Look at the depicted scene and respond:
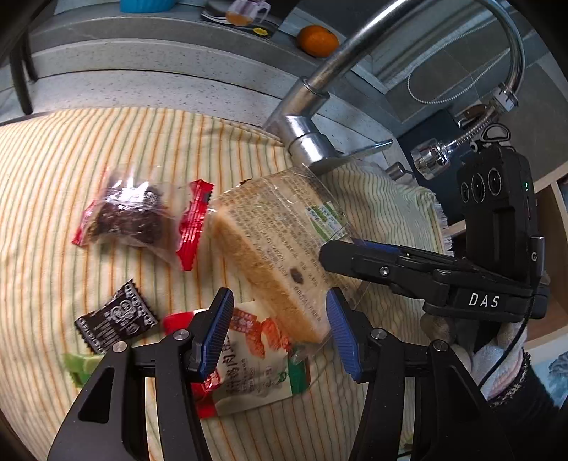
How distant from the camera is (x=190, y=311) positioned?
12.0 centimetres

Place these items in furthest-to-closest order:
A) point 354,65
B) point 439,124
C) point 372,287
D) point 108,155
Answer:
1. point 439,124
2. point 372,287
3. point 354,65
4. point 108,155

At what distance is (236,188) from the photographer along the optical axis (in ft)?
0.441

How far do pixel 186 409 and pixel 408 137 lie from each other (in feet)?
2.018

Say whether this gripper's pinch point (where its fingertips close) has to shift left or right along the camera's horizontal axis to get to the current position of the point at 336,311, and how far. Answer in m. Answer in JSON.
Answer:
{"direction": "right", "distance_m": 0.026}

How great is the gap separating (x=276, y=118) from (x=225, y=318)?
191 mm

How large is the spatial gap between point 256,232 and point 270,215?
0.051 feet

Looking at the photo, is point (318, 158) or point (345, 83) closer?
point (318, 158)

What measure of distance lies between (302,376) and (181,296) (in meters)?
0.107

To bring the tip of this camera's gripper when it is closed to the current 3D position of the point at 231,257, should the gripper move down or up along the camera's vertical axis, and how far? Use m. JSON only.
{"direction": "up", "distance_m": 0.021}

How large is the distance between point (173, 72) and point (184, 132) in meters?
0.168

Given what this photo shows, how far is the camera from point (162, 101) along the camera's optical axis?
0.647 feet

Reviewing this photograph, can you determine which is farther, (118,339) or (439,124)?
(439,124)

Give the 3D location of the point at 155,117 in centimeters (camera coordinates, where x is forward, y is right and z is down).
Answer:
(15.1, -11.1, -10.6)

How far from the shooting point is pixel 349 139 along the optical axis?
15.24 inches

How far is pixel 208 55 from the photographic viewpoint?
21.1 cm

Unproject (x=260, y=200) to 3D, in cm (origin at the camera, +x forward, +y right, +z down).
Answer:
(13.2, -1.2, -2.2)

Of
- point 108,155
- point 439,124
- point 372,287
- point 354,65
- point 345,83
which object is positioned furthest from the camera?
point 439,124

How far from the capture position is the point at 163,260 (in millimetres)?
121

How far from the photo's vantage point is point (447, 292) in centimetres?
7.1

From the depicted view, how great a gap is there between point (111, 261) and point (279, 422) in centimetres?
16.1

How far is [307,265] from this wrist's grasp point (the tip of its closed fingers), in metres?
0.024

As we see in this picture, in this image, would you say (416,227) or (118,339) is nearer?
(118,339)

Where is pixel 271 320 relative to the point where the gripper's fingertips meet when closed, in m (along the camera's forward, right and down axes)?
(0.009, -0.006, 0.022)

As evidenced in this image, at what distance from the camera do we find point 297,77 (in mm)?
284

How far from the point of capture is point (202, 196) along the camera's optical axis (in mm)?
121

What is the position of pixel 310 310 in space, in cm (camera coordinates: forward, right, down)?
(12.0, 1.7, 4.3)
